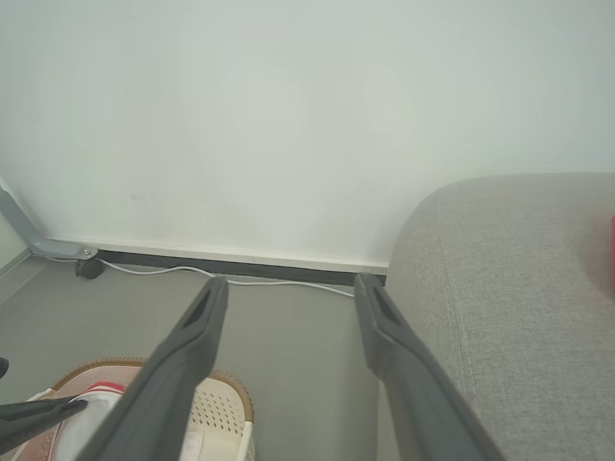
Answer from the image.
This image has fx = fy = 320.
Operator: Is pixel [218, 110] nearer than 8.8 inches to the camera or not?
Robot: No
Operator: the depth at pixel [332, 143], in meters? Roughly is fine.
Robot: Roughly 0.55 meters
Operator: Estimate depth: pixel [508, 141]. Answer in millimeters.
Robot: Roughly 498 millimeters
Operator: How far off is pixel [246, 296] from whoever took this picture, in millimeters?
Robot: Roughly 730 millimeters
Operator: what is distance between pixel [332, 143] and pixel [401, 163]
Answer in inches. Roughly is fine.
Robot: Roughly 5 inches
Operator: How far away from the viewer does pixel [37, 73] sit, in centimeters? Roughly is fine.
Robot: Roughly 57 centimeters
